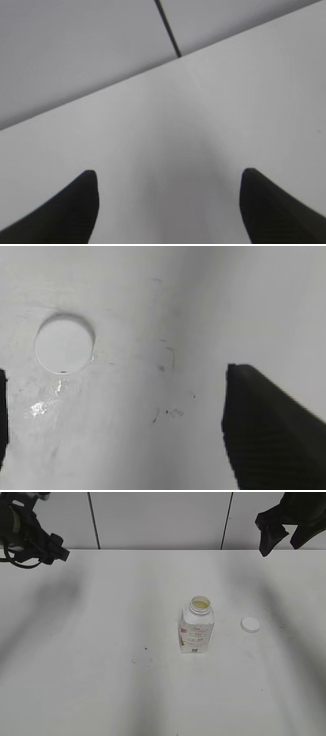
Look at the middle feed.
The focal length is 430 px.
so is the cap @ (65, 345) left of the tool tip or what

Yes

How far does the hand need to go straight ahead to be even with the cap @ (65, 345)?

Something like 0.160 metres.

